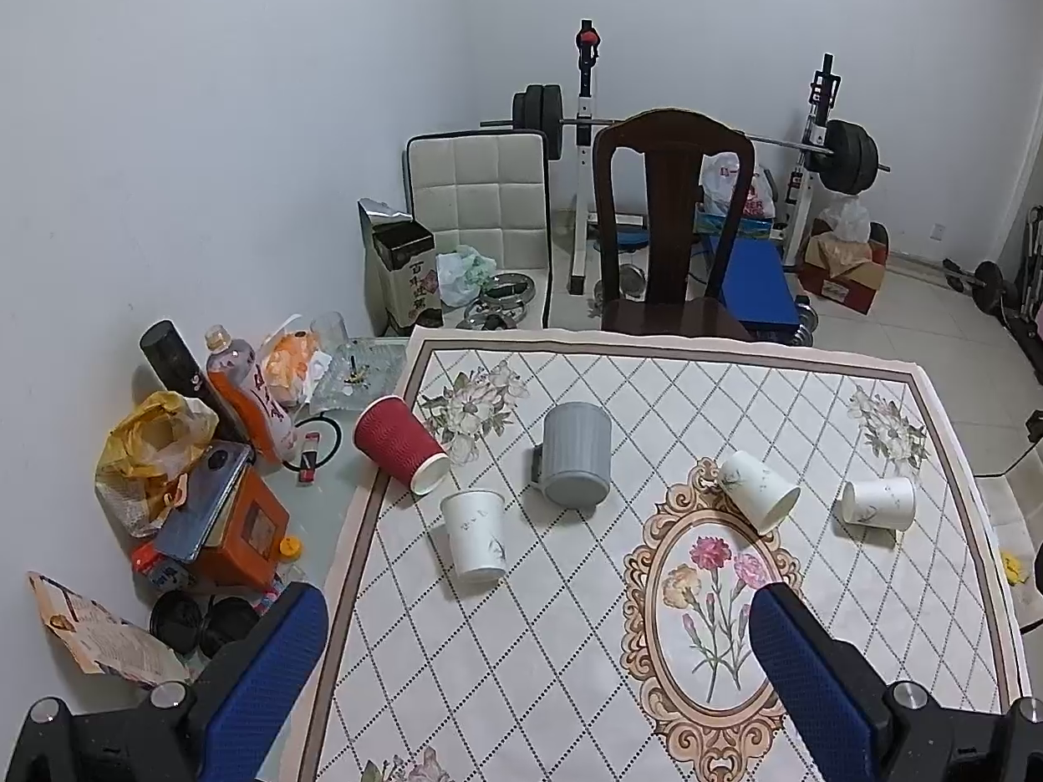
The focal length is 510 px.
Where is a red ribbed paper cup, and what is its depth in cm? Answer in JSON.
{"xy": [394, 439], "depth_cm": 61.0}
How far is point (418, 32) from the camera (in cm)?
118.8
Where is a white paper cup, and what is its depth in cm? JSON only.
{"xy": [882, 504], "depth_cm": 52.8}
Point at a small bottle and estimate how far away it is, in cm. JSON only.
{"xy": [231, 368], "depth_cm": 54.8}
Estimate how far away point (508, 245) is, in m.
1.448
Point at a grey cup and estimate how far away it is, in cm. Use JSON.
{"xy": [571, 466], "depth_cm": 56.4}
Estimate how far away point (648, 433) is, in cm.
68.4
